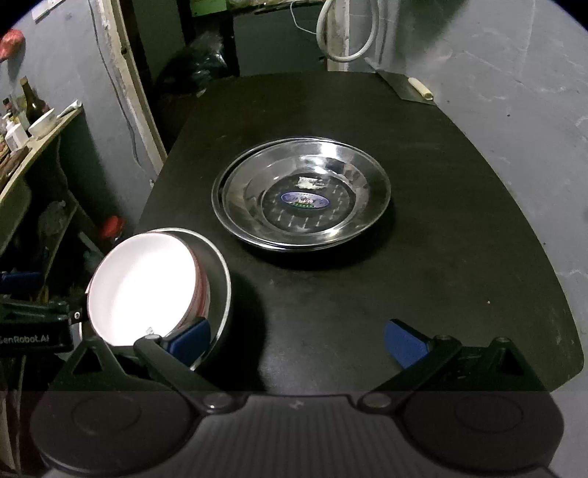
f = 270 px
Query: Range to the spot at column 437, row 138?
[a] 71 centimeters
[b] 37 centimeters
Result: b
Query: Tell me how far into the scene the spot at column 332, row 378 sits, measured from the camera.
[a] 18 centimeters
[b] 9 centimeters
[c] 37 centimeters
[d] 4 centimeters
Result: a
Query: Please estimate how far the spot at column 332, row 378 lies from the spot at column 228, row 262.
[a] 55 centimeters
[b] 14 centimeters
[c] 27 centimeters
Result: b
Query: How far away does the spot at column 297, row 214 sit from the point where this was shot?
[a] 15 centimeters
[b] 5 centimeters
[c] 8 centimeters
[d] 26 centimeters
Result: d
Query: What is the Euclidean distance between the spot at column 437, row 138 and the spot at column 423, row 71?
[a] 12 centimeters
[b] 6 centimeters
[c] 25 centimeters
[d] 52 centimeters
Result: c
